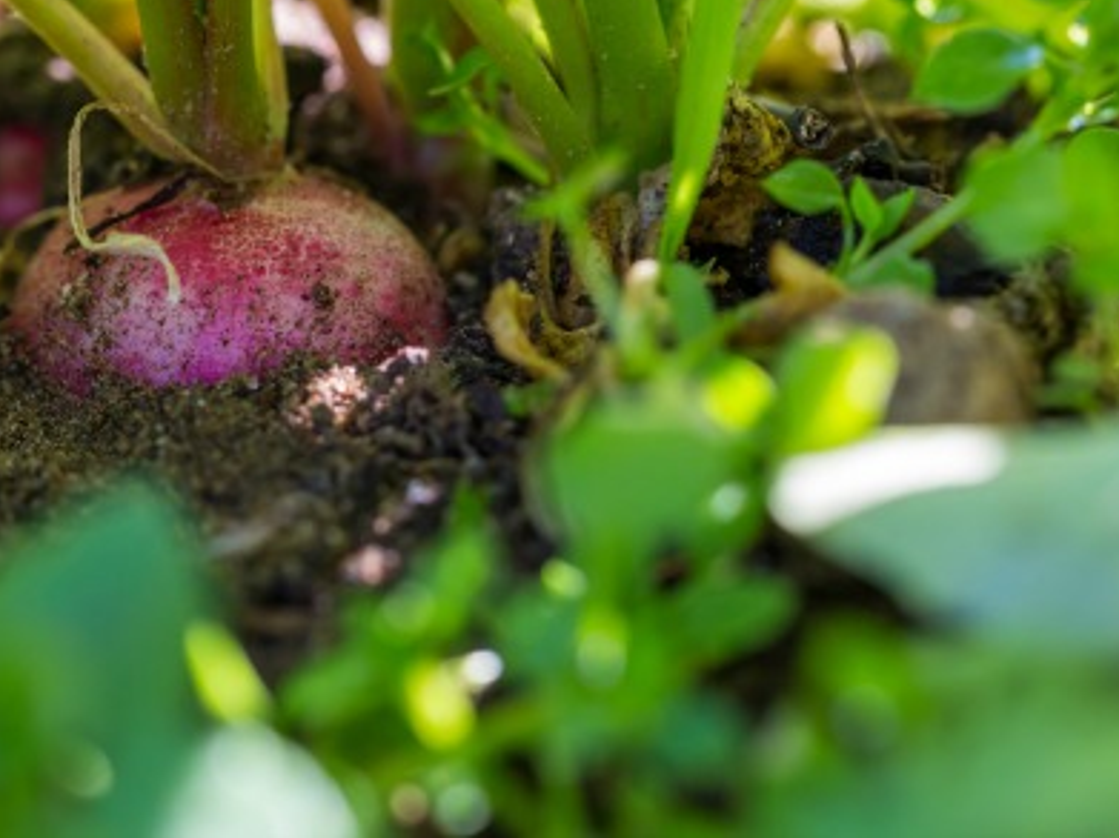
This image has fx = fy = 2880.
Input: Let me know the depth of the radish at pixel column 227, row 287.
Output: 32.3 cm.
